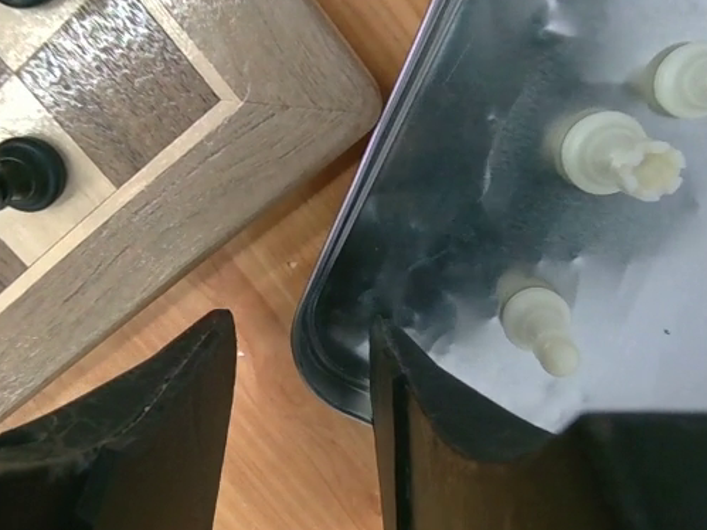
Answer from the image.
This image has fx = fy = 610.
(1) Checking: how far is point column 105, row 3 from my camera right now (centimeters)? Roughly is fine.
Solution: about 11 centimeters
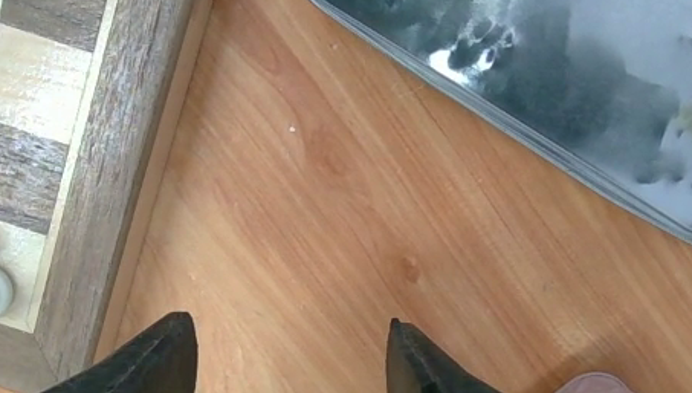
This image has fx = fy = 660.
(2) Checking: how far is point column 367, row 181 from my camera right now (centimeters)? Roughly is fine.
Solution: about 23 centimeters
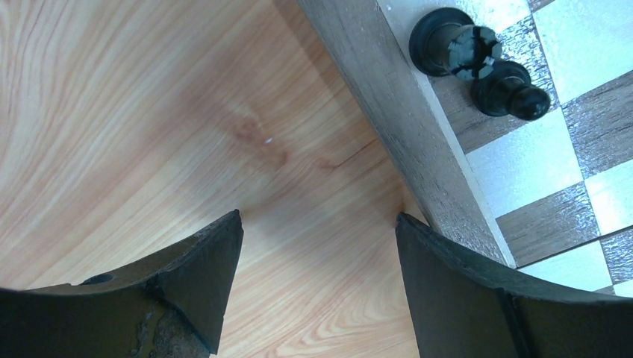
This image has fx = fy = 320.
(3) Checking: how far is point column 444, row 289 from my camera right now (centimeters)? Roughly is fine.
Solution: about 9 centimeters
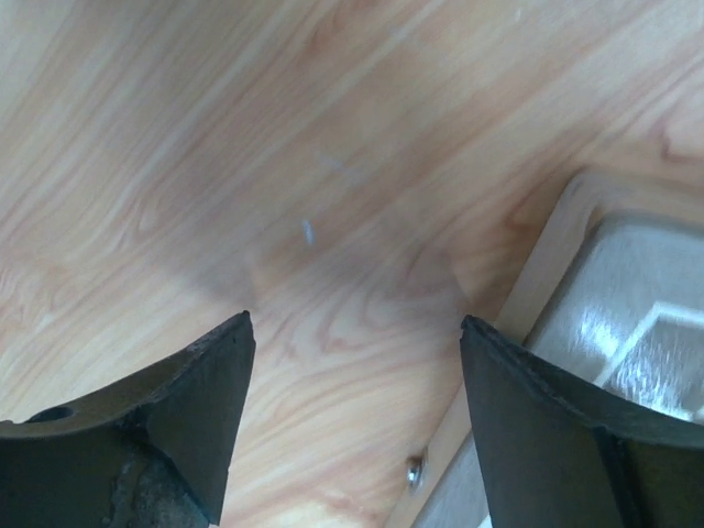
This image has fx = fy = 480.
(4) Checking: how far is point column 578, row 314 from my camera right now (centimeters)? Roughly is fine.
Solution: about 11 centimeters
